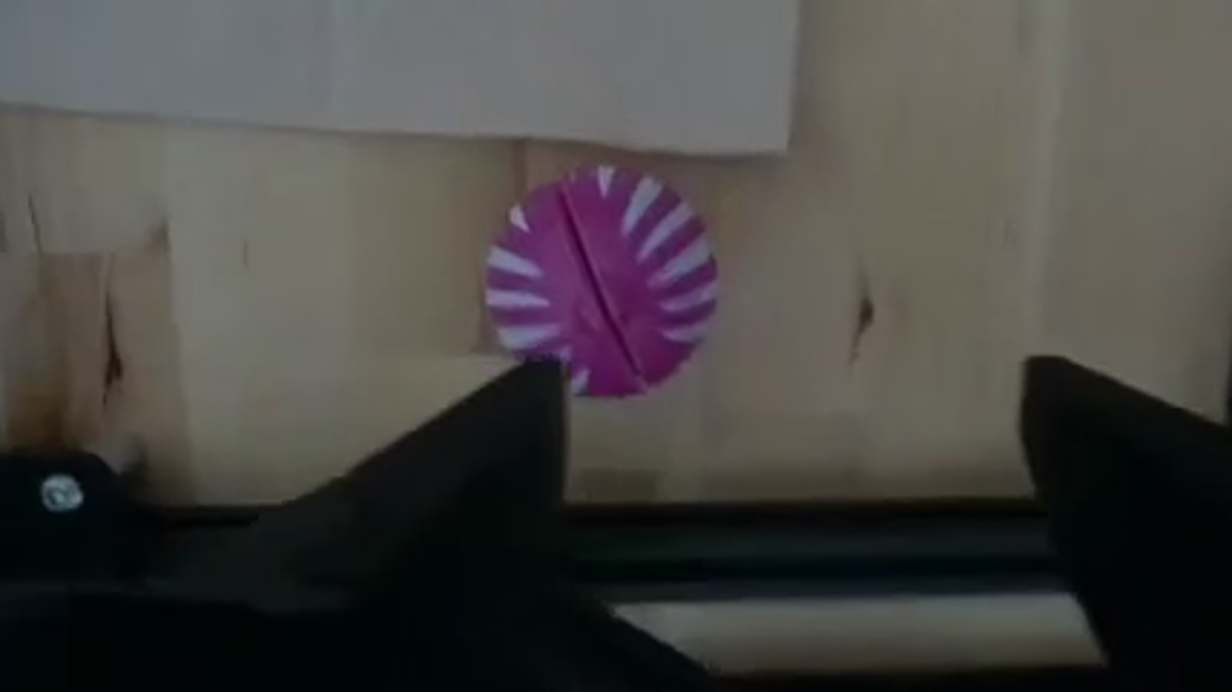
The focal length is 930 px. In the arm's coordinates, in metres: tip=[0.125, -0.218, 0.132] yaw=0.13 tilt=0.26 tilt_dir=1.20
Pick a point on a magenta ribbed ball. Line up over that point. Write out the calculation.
Magenta ribbed ball: at (601, 279)
Where the gripper would land: (702, 272)
Offset right in the picture ≈ -0.023 m
Offset up in the picture ≈ 0.000 m
Picture right, in the arm's axes = (cos(yaw), sin(yaw)) = (cos(0.13), sin(0.13)) = (0.992, 0.130)
Picture up, in the arm's axes = (-sin(yaw), cos(yaw)) = (-0.130, 0.992)
Move = offset right × picture right + offset up × picture up = -0.023 × (0.992, 0.130) + 0.000 × (-0.130, 0.992) = (-0.023, -0.003) m
New position = tip + move = (0.125, -0.218) + (-0.023, -0.003) = (0.102, -0.221) m
Distance to move = √((-0.023)² + (-0.003)²) = 0.023 m
Lined up before moving (within 0.02 m)? 0.023 ≥ 0.02, so no
